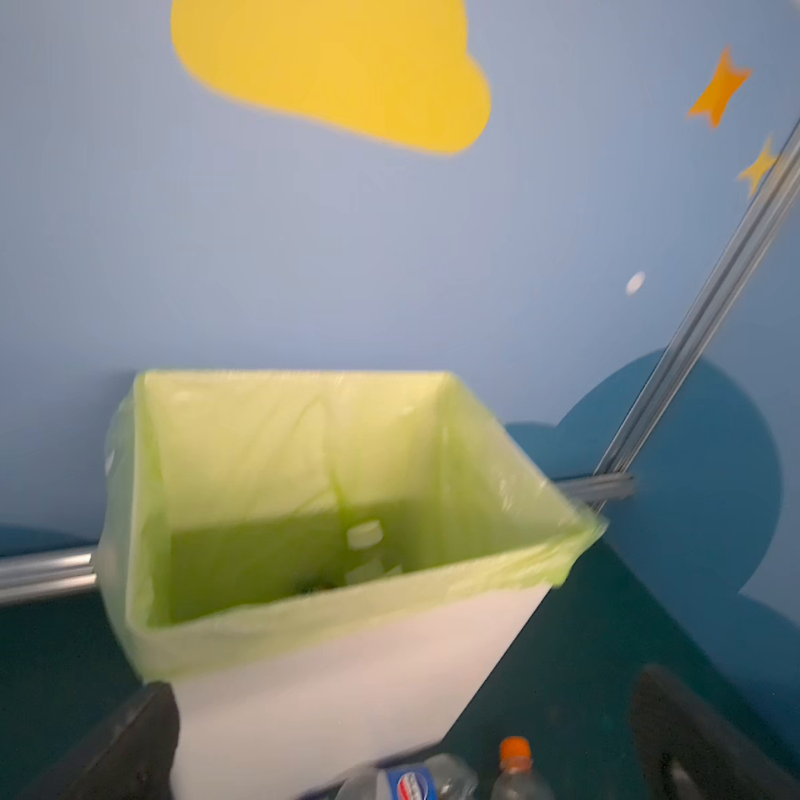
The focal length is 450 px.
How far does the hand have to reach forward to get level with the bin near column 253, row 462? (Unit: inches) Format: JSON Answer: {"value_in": 11.3}
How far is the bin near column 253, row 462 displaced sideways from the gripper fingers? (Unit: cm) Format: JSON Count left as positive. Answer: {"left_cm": 12.5}
